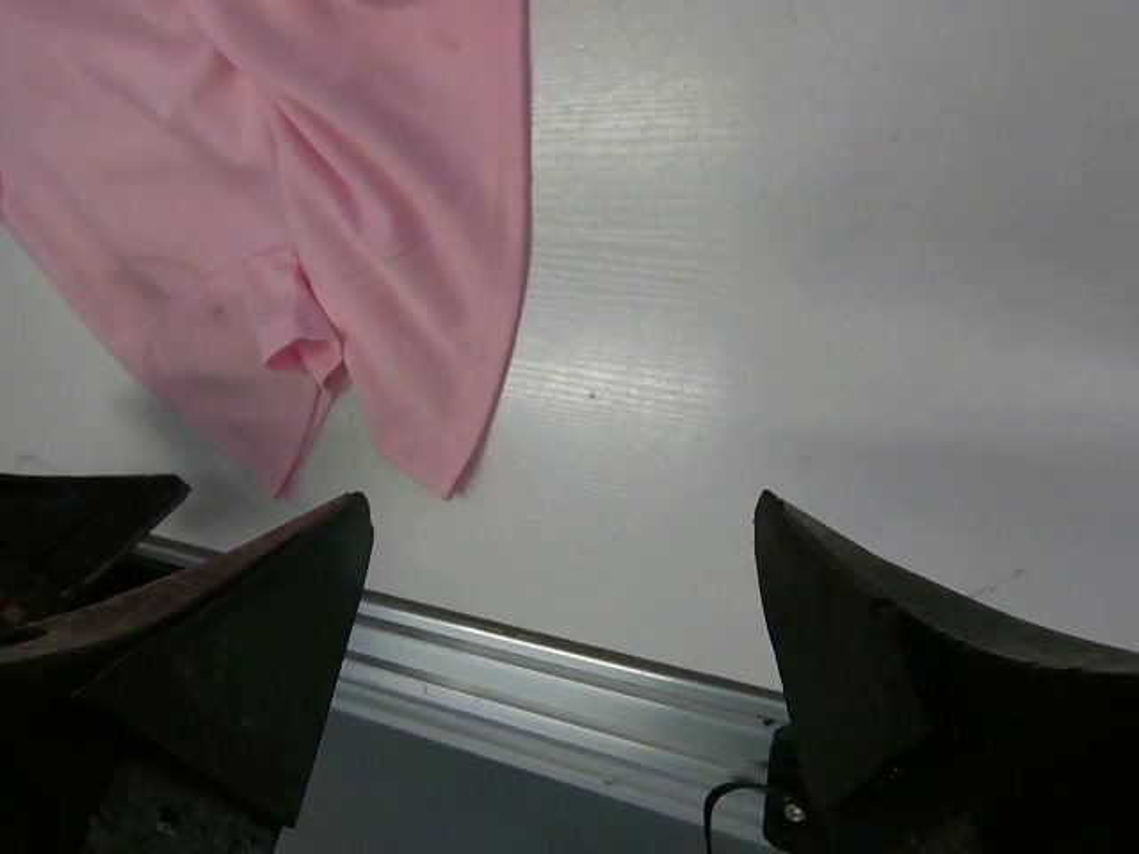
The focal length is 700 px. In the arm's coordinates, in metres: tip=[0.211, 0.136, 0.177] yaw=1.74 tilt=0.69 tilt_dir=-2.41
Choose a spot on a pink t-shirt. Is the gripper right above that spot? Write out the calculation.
Pink t-shirt: pixel (271, 194)
Spot straight below the gripper: (733, 356)
Gap right in the picture ≈ -0.241 m
Gap up in the picture ≈ 0.066 m
Picture right, in the arm's axes = (cos(yaw), sin(yaw)) = (cos(1.74), sin(1.74)) = (-0.168, 0.986)
Picture up, in the arm's axes = (-sin(yaw), cos(yaw)) = (-0.986, -0.168)
Move = gap right × picture right + gap up × picture up = -0.241 × (-0.168, 0.986) + 0.066 × (-0.986, -0.168) = (-0.025, -0.249) m
Target = tip + move = (0.211, 0.136) + (-0.025, -0.249) = (0.186, -0.113) m
Distance to move = √((-0.025)² + (-0.249)²) = 0.250 m
Lined up (within 0.02 m)? 0.250 ≥ 0.02, so no
